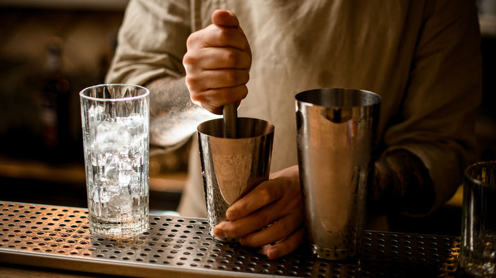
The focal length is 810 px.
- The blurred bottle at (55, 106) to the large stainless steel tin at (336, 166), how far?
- Approx. 1200 mm.
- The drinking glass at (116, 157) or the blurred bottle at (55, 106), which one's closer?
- The drinking glass.
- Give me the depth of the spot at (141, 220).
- Approx. 895 mm.
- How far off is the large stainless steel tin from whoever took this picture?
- Approx. 799 mm.
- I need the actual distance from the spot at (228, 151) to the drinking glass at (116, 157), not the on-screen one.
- Approx. 125 mm.
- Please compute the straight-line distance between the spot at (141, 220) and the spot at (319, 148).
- Approx. 228 mm.
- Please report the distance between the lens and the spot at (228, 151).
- Approx. 830 mm.
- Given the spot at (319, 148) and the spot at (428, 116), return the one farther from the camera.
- The spot at (428, 116).
